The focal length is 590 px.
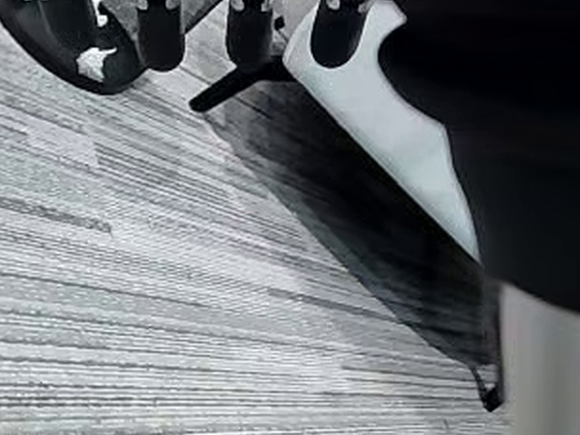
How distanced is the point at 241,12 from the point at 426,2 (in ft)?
0.387

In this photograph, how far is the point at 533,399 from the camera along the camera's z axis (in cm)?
8.4

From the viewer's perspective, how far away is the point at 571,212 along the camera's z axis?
6.7 centimetres

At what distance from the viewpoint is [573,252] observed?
2.73 inches

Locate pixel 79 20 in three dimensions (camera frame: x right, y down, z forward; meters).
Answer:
(-0.056, -0.053, 0.150)

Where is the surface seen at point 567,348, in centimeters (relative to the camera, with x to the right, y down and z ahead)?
(3.2, 1.5, 7.7)

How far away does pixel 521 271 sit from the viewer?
0.075 m

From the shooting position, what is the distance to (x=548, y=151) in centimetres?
6.3

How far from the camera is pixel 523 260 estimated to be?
7.4 cm

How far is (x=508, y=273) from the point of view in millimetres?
77

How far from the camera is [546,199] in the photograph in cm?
6.7

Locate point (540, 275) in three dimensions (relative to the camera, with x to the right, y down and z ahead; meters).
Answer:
(0.028, 0.006, 0.073)

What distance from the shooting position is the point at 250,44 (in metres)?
0.183
